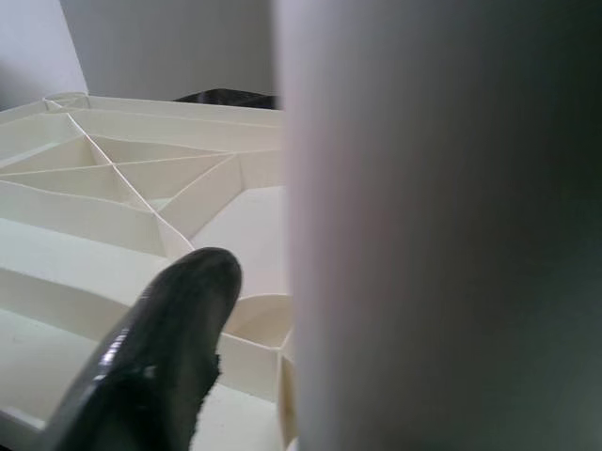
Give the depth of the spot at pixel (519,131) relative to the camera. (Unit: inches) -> Around 2 inches.
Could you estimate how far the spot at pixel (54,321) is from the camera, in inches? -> About 7 inches.
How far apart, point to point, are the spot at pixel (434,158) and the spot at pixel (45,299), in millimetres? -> Best guess: 179 millimetres.
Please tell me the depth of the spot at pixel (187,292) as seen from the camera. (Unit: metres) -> Its depth is about 0.07 metres.
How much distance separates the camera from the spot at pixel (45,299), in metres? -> 0.17 metres from the camera.
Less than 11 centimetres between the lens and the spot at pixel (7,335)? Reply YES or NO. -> NO.
